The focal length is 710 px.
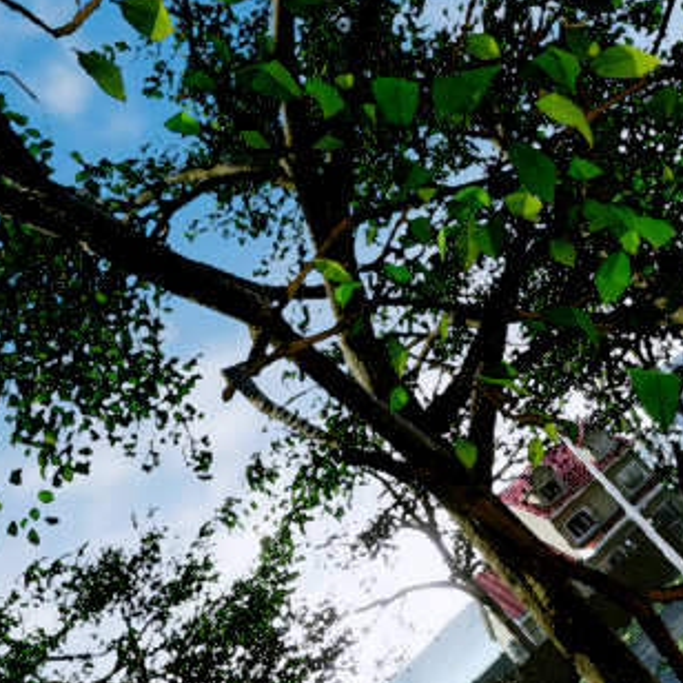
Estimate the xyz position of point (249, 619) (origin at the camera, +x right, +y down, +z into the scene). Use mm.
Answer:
(-1817, 5684, 16042)

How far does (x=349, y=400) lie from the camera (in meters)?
4.26

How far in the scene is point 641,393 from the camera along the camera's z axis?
0.84 meters

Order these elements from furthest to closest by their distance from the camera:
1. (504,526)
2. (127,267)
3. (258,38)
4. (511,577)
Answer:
(511,577)
(127,267)
(258,38)
(504,526)

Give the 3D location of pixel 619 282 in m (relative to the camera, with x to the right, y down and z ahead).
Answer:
(0.51, -0.11, 1.26)

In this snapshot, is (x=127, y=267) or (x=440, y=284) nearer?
(x=440, y=284)

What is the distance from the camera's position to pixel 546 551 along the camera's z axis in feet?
4.60

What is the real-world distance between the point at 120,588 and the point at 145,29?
21.6 meters

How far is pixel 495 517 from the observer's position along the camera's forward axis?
151 cm

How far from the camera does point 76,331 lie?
6.12 metres

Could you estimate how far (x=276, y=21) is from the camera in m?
5.74

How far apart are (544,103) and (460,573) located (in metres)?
42.1

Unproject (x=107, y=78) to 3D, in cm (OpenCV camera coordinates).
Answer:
(-50, -57, 152)

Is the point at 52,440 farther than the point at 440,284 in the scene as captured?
Yes

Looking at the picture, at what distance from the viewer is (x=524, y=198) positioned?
1225 mm

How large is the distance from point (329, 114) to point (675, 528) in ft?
155

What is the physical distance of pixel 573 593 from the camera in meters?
5.16

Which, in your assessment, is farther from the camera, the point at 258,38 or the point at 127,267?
the point at 127,267

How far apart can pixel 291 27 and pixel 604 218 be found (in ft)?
17.4

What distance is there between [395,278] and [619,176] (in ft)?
22.7

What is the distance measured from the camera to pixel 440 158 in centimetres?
3698

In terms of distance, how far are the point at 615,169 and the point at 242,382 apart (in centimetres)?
641

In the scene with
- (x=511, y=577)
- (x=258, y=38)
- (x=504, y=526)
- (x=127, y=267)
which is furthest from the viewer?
(x=511, y=577)
